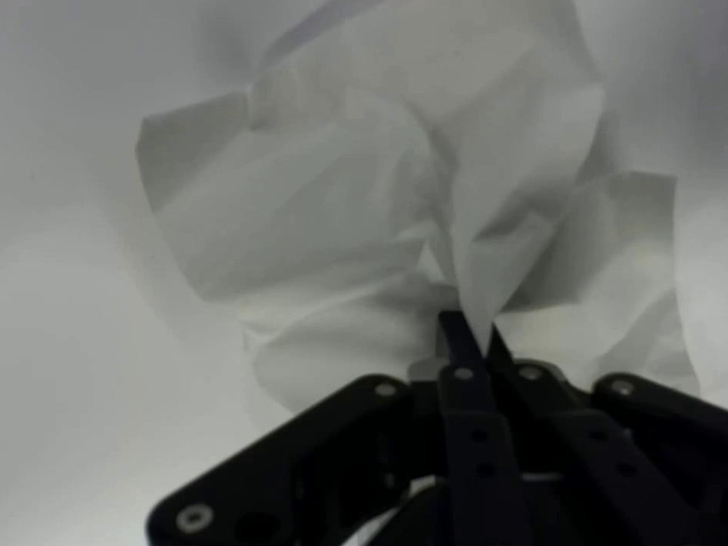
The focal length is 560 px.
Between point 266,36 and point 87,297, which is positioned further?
point 87,297

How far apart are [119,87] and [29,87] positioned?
25 mm

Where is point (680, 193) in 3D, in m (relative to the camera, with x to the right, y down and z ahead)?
(0.086, -0.021, 0.153)

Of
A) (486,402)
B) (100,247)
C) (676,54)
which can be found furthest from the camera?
(100,247)

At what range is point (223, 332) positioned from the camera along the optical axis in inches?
6.84

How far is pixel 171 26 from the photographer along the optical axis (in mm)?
144

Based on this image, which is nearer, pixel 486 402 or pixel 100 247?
pixel 486 402

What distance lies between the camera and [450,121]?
146 mm

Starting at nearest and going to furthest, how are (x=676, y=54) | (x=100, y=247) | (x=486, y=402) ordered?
(x=486, y=402), (x=676, y=54), (x=100, y=247)

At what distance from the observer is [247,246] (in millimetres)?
157

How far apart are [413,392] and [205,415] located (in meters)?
0.091

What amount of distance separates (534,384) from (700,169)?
0.078 meters

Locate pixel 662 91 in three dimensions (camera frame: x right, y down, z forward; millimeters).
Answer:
(76, -46, 144)

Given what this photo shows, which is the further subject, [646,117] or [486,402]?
[646,117]

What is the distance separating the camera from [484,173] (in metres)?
0.145

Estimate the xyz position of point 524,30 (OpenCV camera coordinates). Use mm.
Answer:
(39, -60, 139)

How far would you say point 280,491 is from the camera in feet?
0.300

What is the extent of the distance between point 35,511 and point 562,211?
0.210 m

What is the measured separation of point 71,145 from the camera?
157 millimetres

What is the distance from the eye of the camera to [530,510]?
0.279 ft

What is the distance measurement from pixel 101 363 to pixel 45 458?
0.048 meters

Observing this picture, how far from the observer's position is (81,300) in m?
0.174

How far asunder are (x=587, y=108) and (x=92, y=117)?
0.130 metres
